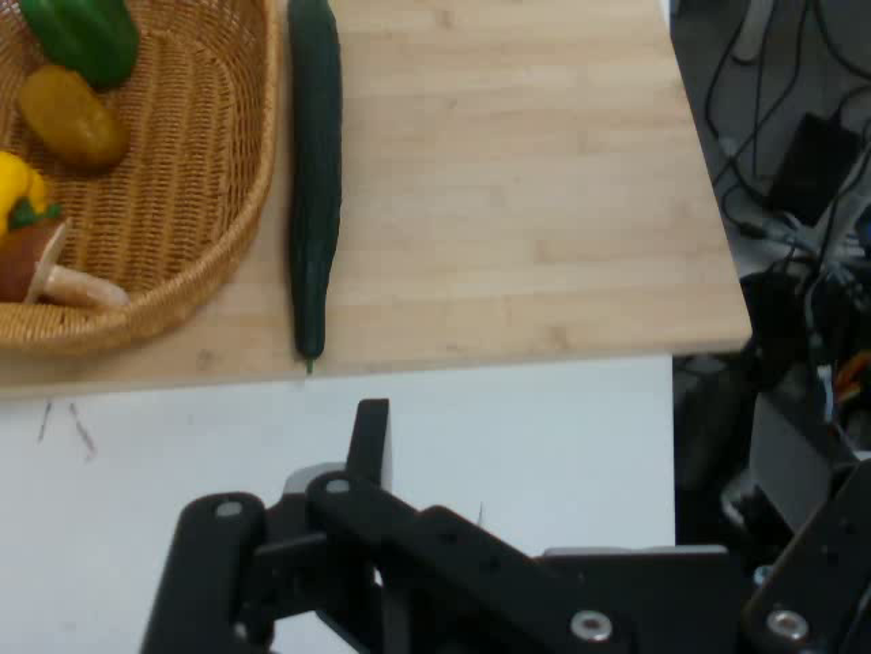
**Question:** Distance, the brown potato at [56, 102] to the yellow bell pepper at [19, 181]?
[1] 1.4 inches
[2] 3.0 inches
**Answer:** [2] 3.0 inches

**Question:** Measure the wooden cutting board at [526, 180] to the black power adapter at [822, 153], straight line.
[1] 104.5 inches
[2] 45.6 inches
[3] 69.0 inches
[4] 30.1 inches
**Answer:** [2] 45.6 inches

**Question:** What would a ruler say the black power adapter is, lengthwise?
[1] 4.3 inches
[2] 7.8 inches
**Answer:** [2] 7.8 inches

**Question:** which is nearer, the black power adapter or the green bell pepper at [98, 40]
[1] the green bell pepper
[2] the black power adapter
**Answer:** [1] the green bell pepper

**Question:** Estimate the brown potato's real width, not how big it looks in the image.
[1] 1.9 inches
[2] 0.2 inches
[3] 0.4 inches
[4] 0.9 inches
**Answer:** [1] 1.9 inches

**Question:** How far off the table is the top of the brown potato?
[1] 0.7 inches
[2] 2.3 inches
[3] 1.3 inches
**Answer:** [2] 2.3 inches

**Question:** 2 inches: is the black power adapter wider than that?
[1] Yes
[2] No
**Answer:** [1] Yes

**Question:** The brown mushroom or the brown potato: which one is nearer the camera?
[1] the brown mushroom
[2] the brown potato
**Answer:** [1] the brown mushroom

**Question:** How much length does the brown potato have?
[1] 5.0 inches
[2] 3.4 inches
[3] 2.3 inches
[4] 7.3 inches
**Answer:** [2] 3.4 inches

